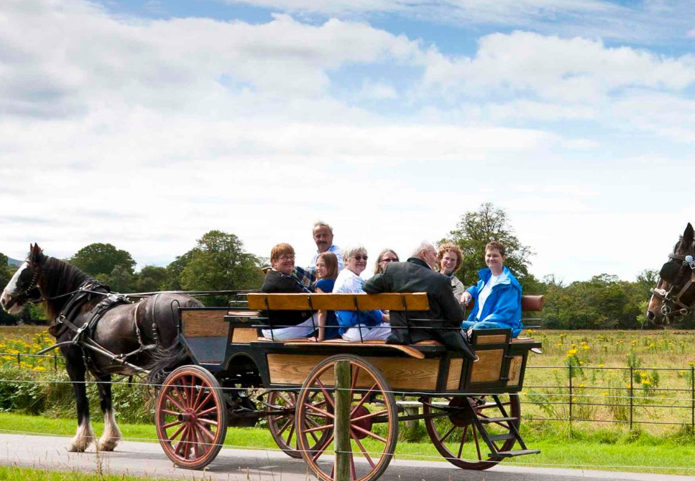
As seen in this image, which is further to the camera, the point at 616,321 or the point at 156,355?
the point at 616,321

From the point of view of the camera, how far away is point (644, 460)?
38.5 ft

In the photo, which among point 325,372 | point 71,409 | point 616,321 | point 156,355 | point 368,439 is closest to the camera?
point 325,372

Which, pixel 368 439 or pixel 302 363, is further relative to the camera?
pixel 368 439

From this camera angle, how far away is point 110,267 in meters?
79.2

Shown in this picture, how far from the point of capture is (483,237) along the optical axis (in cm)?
5515

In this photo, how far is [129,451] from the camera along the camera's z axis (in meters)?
11.5

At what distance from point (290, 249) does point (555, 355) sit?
2337cm

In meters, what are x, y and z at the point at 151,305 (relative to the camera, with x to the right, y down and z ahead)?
(-2.37, 0.78, 10.87)

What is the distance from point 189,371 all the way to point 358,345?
7.58 ft

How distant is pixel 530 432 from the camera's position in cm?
1416

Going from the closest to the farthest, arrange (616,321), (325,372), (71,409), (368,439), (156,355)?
(325,372), (156,355), (368,439), (71,409), (616,321)

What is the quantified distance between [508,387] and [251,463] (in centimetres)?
328

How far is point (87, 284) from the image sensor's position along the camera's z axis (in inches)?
471

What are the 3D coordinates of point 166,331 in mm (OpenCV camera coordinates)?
(-2150, 1077, 10670)

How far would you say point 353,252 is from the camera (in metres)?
8.70

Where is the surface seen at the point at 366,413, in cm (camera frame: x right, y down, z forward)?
(19, 166, 864)

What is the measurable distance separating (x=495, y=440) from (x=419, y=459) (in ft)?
9.18

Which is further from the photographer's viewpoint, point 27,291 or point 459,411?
point 27,291

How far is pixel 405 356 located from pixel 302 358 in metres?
1.14

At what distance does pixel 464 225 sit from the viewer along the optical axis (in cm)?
5659

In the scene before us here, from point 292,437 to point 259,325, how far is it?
2.81 m

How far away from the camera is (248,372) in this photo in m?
10.1
